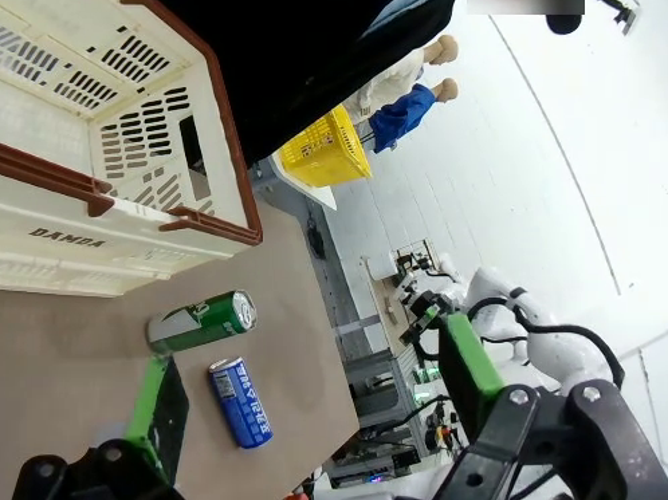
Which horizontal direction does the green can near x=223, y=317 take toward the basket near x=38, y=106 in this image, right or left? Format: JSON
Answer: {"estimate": "left"}
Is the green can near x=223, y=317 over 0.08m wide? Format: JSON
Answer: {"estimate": false}
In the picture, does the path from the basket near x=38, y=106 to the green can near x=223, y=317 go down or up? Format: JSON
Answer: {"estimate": "down"}
